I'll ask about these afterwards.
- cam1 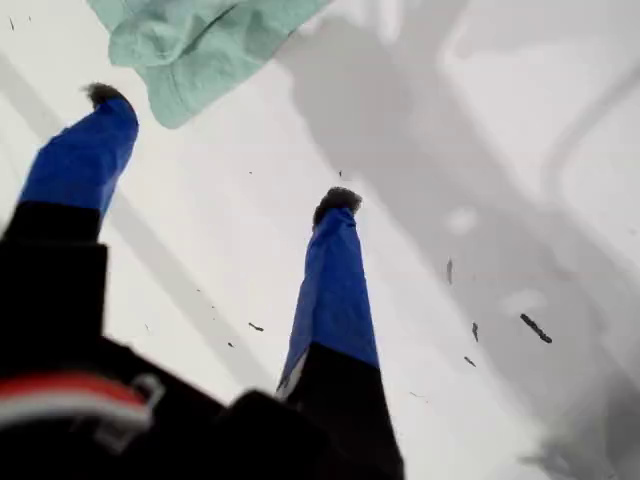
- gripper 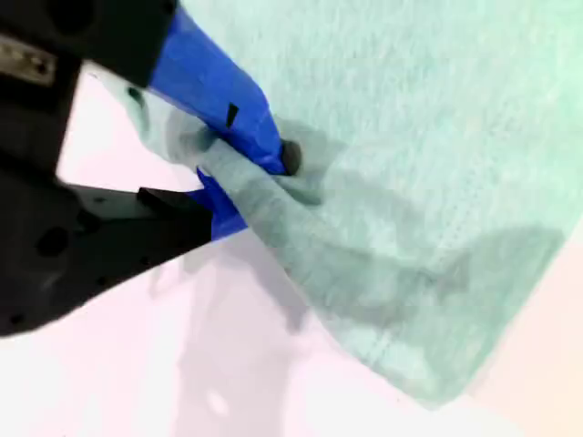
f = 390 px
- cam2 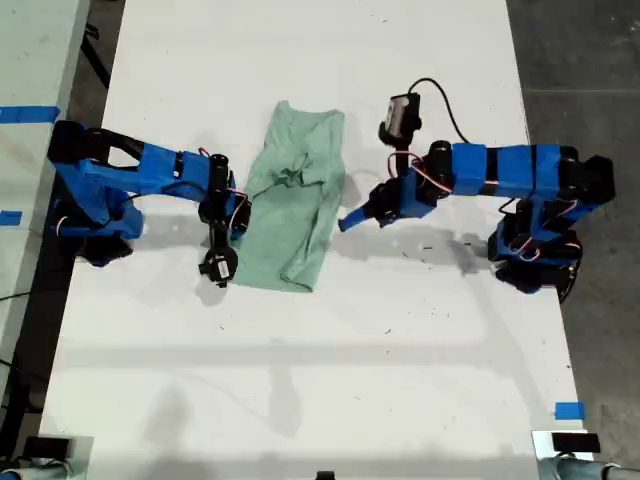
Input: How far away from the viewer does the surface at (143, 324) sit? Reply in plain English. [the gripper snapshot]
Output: Approximately 184 millimeters.
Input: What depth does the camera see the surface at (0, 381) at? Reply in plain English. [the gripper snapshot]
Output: 227 millimeters.
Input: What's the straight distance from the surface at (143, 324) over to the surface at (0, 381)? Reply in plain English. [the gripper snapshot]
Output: It's about 117 millimeters.
